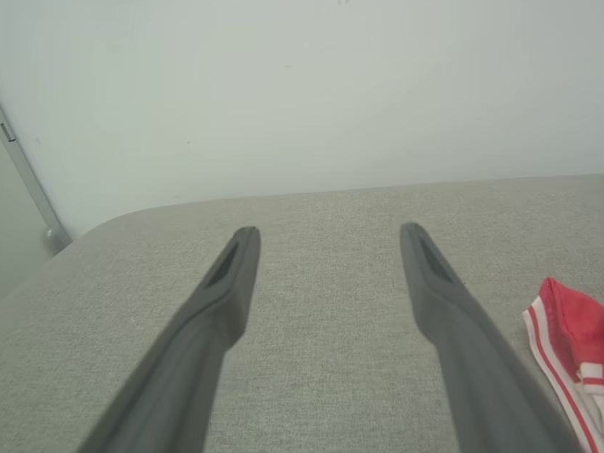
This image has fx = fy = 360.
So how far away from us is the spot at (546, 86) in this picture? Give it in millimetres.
Looks like 546 mm.
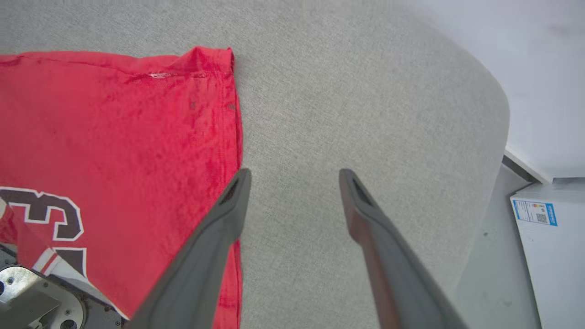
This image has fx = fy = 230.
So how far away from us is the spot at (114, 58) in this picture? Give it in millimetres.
Looks like 220 mm.
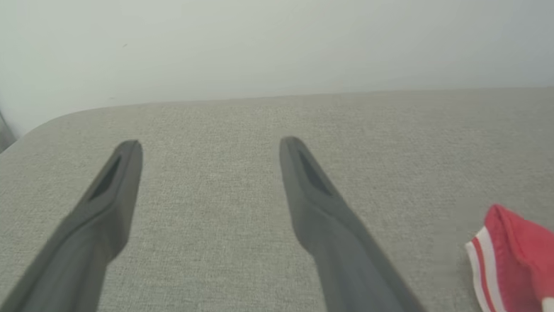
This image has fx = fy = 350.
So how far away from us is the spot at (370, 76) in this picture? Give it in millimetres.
Looks like 648 mm.
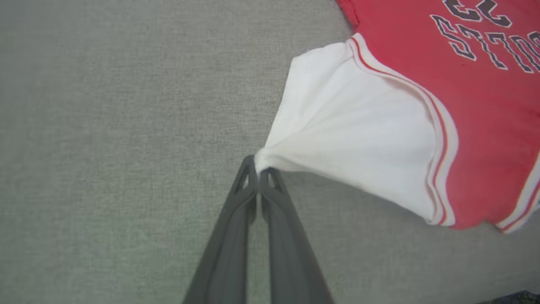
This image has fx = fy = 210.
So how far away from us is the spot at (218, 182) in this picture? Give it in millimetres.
Looks like 139 mm.
